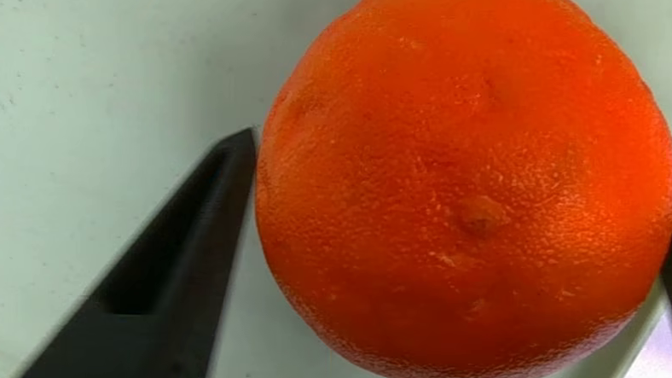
Please compute the straight-line distance between the round orange fruit at (466, 177) and the point at (317, 246). (in millimeters) No need to be exact. Reply in plain English. 22 mm or so.
Which lies at the greater depth: the point at (99, 223) or the point at (481, 357)? Reply in plain English. The more distant is the point at (99, 223).
So how far away from us is the round orange fruit at (466, 177) in this picture? (in millimeters) No need to be exact. Reply in plain English. Close to 65 mm.
Guess how far the point at (625, 353) is from the lens. (in millimeters) No need to be exact. Reply in plain English. I'd say 143 mm.
Tell me the distance from the viewpoint to the point at (317, 246). (in millimeters) No need to be exact. Reply in plain English. It's 73 mm away.
Please compare the point at (100, 142) and the point at (570, 298) and say which is nearer to the camera. Reply in plain English. The point at (570, 298) is closest.
What's the distance to the point at (620, 79) from the camera position? (in millimeters) No need to be exact. Reply in plain English. Maybe 72 mm.
